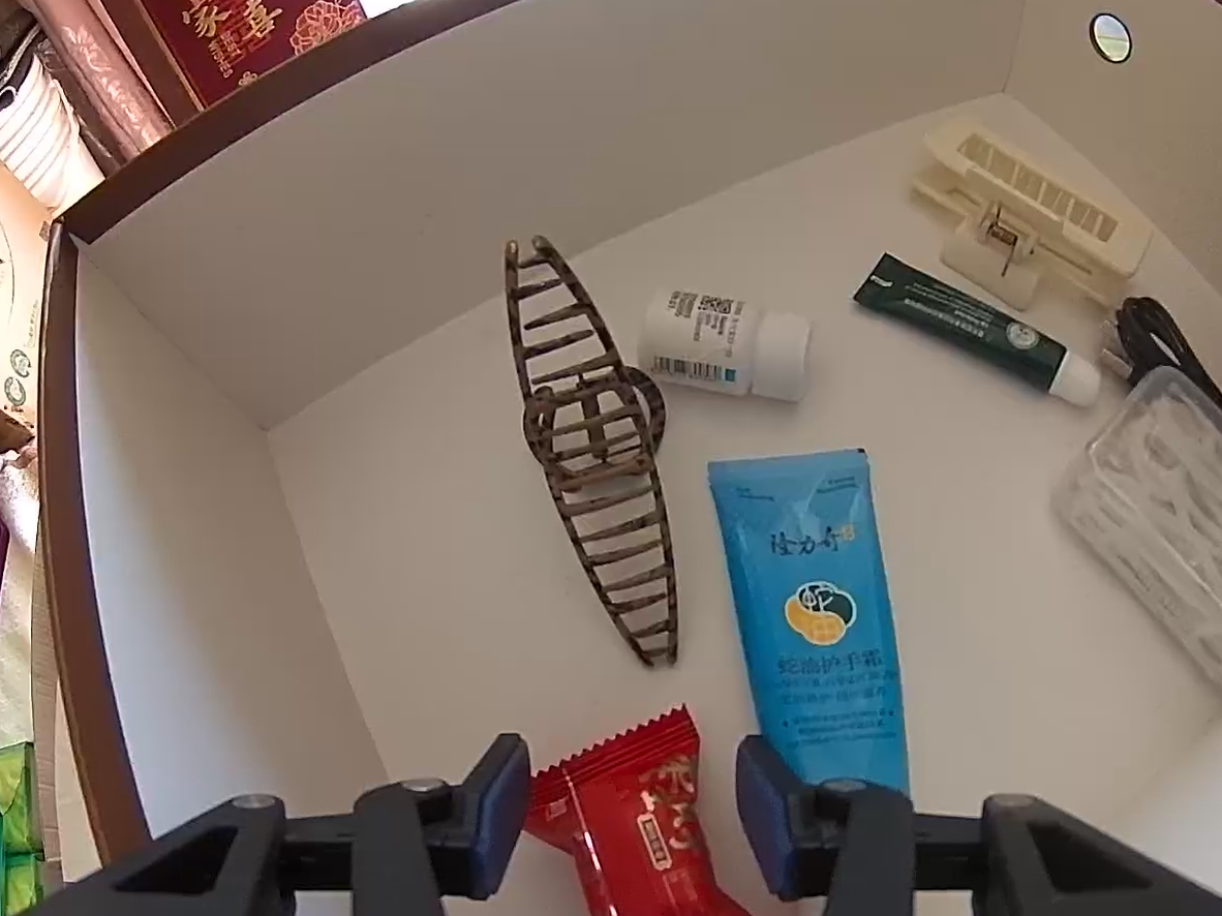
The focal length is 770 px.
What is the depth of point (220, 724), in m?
0.132
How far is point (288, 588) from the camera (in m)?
0.204
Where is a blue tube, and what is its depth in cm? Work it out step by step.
Pixel: (808, 600)
Edges: (741, 638), (891, 614)
Apparent size = √((891 - 741)² + (638 - 614)²) = 152 px
Physical size ≈ 4.0 cm
Distance = focal length × physical size / apparent size = 770 × 4.0 / 152 = 20.3 cm
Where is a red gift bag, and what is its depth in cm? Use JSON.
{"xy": [226, 0], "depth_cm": 24.2}
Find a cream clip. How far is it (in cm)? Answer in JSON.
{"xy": [1027, 208], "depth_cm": 20.9}
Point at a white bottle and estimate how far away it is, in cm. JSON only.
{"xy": [722, 342], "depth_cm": 20.8}
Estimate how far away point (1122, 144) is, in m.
0.224
